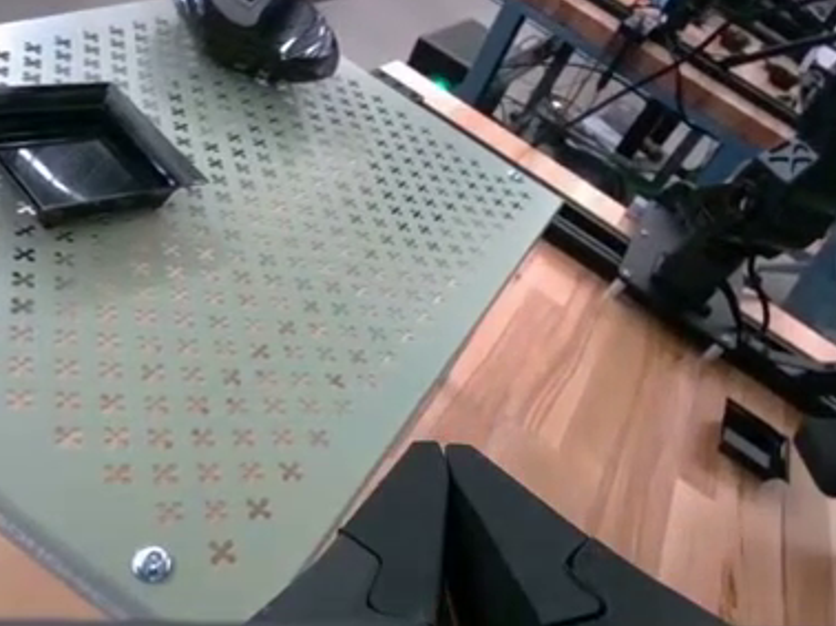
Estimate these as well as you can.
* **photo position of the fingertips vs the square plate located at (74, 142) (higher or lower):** lower
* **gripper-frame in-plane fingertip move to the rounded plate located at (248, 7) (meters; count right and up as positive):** (-0.076, 0.096)
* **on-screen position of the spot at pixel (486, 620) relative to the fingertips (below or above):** below
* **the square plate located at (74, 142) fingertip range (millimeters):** 203
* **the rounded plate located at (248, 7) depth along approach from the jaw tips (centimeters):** 27.3
